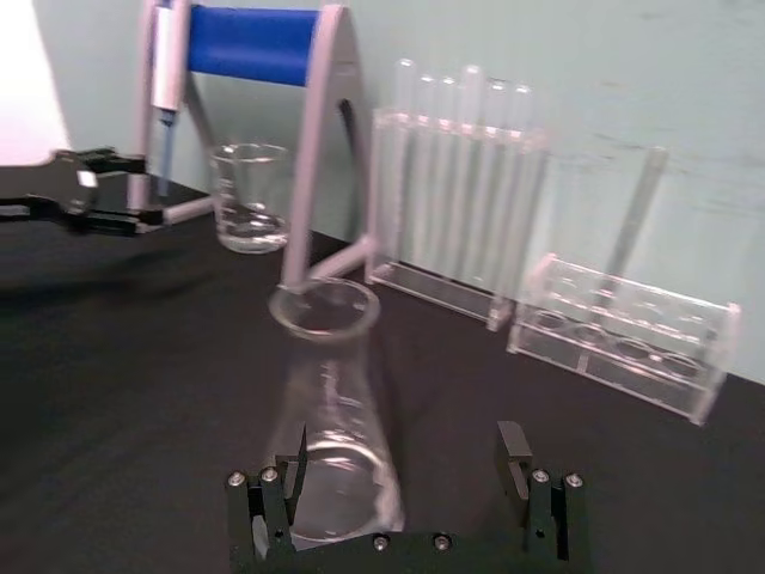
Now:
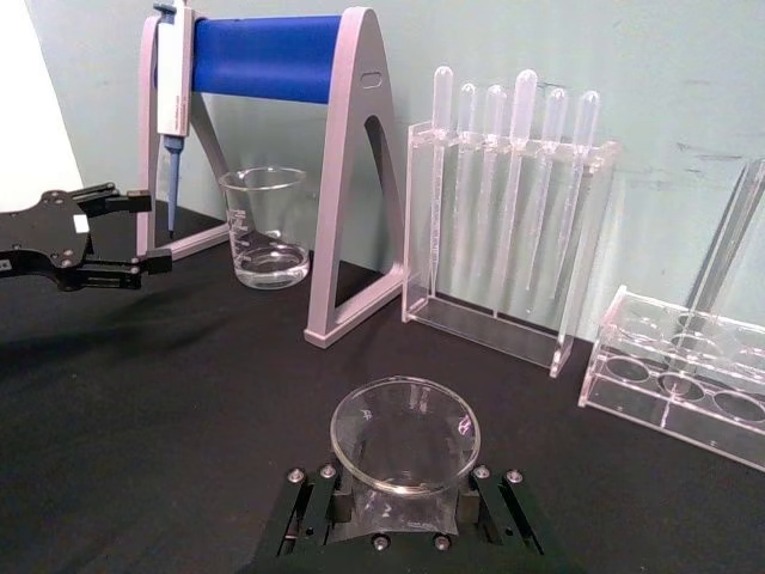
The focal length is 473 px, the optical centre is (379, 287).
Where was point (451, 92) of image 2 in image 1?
[411, 81]
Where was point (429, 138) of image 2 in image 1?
[393, 120]
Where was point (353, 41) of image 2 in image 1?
[329, 33]
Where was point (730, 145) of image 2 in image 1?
[636, 136]
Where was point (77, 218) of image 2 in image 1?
[83, 174]
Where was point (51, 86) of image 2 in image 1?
[46, 60]
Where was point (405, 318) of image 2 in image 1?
[370, 280]
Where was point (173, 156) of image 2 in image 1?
[166, 128]
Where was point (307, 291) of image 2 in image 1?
[284, 252]
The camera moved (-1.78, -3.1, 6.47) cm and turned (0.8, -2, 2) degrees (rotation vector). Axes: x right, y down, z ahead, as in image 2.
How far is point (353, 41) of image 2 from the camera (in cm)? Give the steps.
In image 1: (329, 33)
Lens distortion: small
Without the rotation = (329, 33) rotated by (-0.8, 2, -2) degrees = (337, 44)
Shift in x = 337 - 353 = -16 px
Pixels from centre = 337 - 379 = -42 px
Depth = (focal length * move right - pixels from centre * move ahead) / shift = (473 * (-1.78) - (-42) * 6.47) / (-16) = (-841.94 - (-271.74)) / (-16) = -570.2 / (-16) = 35.6 cm
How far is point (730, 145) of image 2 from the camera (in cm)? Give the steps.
In image 1: (636, 136)
Lens distortion: small
Without the rotation = (636, 136) rotated by (-0.8, 2, -2) degrees = (651, 131)
Shift in x = 651 - 730 = -79 px
Pixels from centre = 651 - 379 = 272 px
Depth = (focal length * move right - pixels from centre * move ahead) / shift = (473 * (-1.78) - 272 * 6.47) / (-79) = (-841.94 - 1759.84) / (-79) = -2601.78 / (-79) = 32.9 cm
